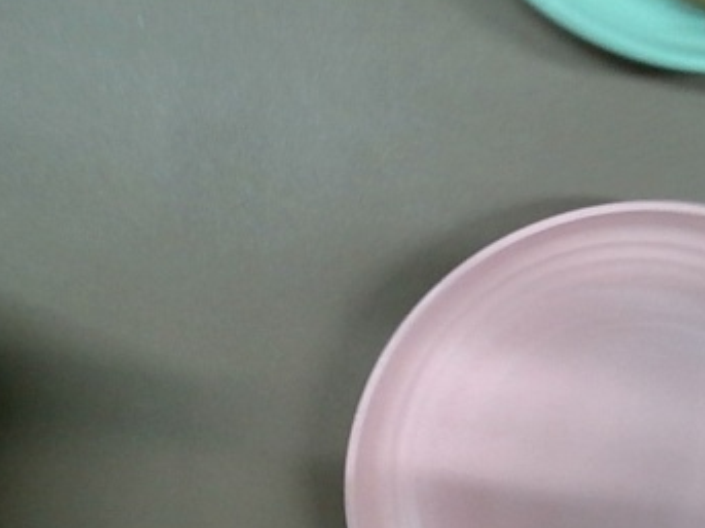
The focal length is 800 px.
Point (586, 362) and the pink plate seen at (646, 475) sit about 5cm from each other.
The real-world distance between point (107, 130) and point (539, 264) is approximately 16cm.
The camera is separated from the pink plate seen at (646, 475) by 28cm.
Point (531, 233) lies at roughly 26cm from the camera.
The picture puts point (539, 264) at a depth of 27cm.
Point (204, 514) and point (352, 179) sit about 14cm from each other.
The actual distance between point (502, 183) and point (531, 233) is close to 3cm.
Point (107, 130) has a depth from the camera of 29cm.
